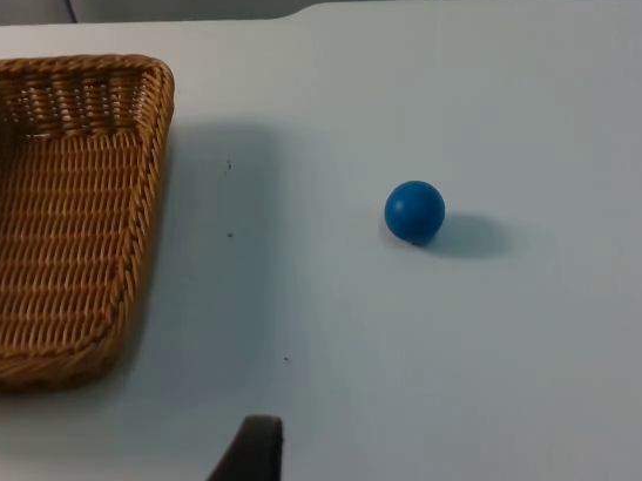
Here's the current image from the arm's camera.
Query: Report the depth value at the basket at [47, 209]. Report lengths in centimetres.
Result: roughly 54.4 centimetres
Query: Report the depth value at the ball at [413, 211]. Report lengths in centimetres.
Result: roughly 49.8 centimetres
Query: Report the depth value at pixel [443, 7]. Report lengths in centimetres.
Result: roughly 74.5 centimetres
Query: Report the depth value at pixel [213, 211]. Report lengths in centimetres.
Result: roughly 55.7 centimetres
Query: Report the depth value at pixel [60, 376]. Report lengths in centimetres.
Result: roughly 41.9 centimetres
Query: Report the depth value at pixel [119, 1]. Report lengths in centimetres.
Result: roughly 78.5 centimetres
